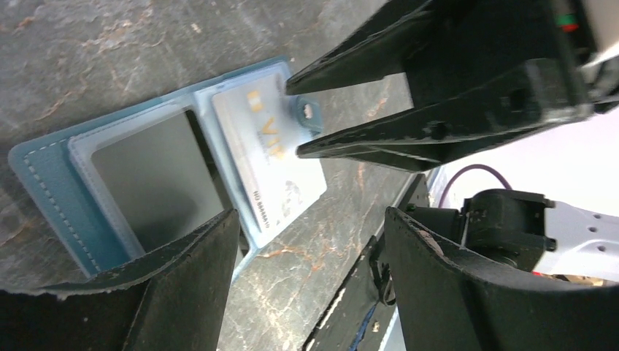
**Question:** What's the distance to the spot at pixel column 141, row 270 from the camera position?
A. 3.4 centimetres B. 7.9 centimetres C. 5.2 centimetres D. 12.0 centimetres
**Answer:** B. 7.9 centimetres

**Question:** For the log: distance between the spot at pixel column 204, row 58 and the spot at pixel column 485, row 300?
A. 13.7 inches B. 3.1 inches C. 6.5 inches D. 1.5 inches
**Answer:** C. 6.5 inches

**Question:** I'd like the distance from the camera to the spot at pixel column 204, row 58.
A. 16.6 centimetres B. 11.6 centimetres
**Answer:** A. 16.6 centimetres

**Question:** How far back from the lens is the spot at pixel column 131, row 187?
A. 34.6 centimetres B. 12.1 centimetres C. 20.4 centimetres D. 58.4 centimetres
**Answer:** B. 12.1 centimetres

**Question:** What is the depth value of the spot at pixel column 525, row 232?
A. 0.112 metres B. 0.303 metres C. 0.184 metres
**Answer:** B. 0.303 metres

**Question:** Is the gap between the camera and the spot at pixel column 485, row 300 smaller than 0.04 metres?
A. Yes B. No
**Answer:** B. No

